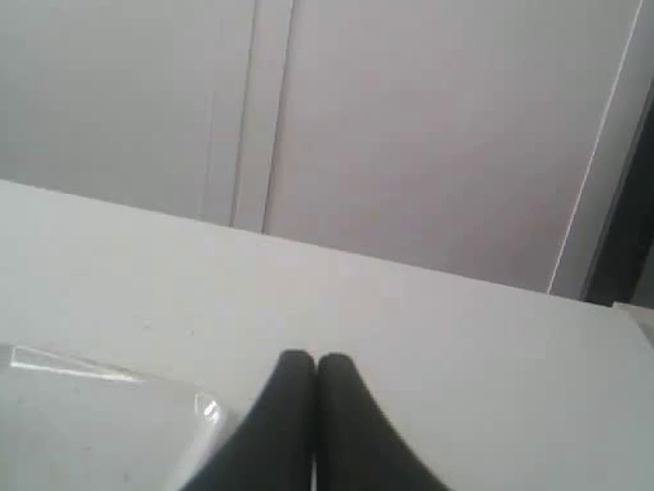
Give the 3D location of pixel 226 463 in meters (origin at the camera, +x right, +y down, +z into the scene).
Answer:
(-0.012, 0.027, 0.080)

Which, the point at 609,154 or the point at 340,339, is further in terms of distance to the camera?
the point at 609,154

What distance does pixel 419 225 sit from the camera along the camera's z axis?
0.808m

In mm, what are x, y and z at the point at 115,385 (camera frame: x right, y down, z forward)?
(-141, 93, 427)

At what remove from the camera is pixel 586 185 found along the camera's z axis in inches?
29.92

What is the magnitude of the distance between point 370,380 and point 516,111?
418mm

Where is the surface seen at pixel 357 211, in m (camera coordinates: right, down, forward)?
(0.039, -0.044, 0.818)

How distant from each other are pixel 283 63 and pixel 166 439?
0.525 m

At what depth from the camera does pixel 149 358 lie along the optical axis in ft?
1.499

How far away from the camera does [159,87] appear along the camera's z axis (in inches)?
32.58

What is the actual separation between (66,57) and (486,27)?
1.772 ft

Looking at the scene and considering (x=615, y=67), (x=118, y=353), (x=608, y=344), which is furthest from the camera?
(x=615, y=67)

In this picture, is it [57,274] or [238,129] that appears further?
[238,129]

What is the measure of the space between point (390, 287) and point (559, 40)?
1.137 ft

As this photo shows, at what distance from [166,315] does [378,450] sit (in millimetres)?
452

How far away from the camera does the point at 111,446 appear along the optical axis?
1.253ft

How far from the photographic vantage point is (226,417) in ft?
1.335

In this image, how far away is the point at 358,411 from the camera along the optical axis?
9.2cm

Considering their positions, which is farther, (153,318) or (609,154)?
(609,154)

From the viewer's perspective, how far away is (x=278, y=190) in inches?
32.80

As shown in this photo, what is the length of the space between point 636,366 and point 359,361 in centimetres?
23.5

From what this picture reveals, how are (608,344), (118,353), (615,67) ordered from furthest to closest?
(615,67) → (608,344) → (118,353)

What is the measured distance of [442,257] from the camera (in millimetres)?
814
